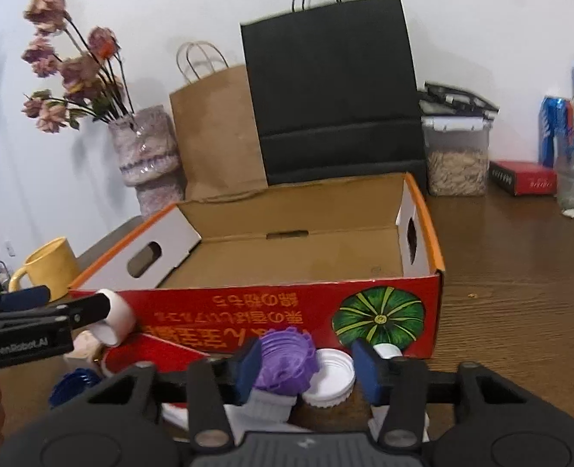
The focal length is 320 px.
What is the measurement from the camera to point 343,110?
45.0 cm

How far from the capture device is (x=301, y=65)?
442 millimetres

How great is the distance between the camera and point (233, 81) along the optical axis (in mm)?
528

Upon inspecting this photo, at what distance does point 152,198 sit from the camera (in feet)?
2.09

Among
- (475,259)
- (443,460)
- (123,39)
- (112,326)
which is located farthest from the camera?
(123,39)

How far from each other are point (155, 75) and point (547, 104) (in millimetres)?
790

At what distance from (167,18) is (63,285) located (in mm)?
575

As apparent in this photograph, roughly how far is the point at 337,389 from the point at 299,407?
3.0 centimetres

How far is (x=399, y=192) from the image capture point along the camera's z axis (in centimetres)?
37.2

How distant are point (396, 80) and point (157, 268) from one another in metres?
0.41

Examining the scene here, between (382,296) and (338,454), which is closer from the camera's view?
(338,454)

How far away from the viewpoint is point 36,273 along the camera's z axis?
0.40 m

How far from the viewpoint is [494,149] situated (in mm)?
492

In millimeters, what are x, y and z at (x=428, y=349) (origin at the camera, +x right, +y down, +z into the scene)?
(95, 76, 190)

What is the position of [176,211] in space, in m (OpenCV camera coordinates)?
(-0.163, -0.034, 0.455)

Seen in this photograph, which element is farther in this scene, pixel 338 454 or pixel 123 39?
pixel 123 39

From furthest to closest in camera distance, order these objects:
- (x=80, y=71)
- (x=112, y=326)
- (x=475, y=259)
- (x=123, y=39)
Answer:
1. (x=123, y=39)
2. (x=80, y=71)
3. (x=475, y=259)
4. (x=112, y=326)

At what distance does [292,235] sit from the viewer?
43.4 cm

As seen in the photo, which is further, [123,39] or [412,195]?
[123,39]

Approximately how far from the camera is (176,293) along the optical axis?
220 millimetres

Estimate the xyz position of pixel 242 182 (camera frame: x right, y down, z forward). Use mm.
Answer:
(-82, -94, 580)

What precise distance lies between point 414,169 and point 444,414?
375mm

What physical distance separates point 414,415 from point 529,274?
0.28m
